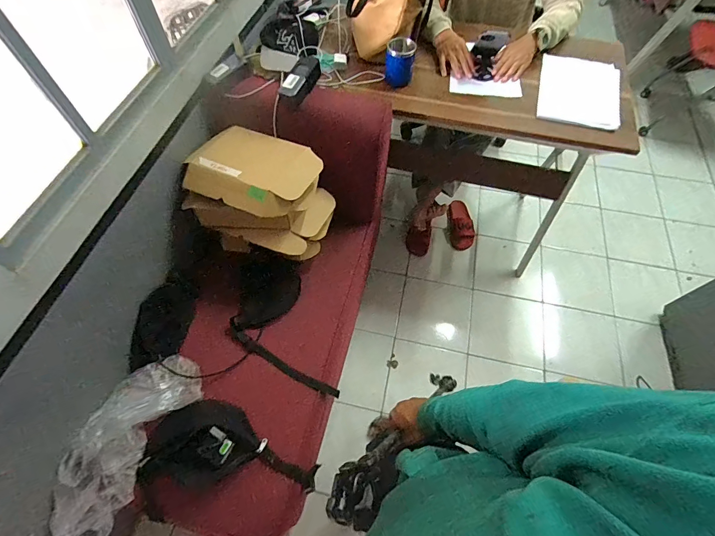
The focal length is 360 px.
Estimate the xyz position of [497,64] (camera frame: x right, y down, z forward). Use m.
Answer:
(0.428, -0.624, 1.118)

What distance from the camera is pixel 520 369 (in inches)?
56.72

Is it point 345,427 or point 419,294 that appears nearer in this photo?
point 345,427

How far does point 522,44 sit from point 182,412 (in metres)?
1.415

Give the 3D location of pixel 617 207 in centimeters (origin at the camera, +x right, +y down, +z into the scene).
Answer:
(126.0, -29.1, 178.6)

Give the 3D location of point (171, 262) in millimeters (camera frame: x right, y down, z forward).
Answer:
(-525, -14, 1014)

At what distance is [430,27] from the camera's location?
1123mm

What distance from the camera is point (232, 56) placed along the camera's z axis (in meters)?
1.106

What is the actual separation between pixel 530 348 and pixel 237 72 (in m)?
1.422

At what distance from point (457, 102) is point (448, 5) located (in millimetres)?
488

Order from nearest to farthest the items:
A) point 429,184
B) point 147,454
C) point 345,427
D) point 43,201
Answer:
1. point 43,201
2. point 147,454
3. point 345,427
4. point 429,184

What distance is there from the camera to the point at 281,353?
1.100m

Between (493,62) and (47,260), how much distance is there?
126.9 centimetres

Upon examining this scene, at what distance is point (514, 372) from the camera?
55.93 inches

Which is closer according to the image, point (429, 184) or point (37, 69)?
point (37, 69)

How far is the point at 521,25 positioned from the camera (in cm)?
127.7

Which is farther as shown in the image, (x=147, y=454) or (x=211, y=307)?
(x=211, y=307)

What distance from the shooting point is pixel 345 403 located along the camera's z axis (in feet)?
4.374

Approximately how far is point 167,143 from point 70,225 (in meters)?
0.316

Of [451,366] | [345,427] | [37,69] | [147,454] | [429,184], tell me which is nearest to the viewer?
[37,69]

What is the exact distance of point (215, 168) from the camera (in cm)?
94.0

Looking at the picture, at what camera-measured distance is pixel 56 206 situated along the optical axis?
2.301 ft

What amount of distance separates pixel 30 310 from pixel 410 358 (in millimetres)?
1269
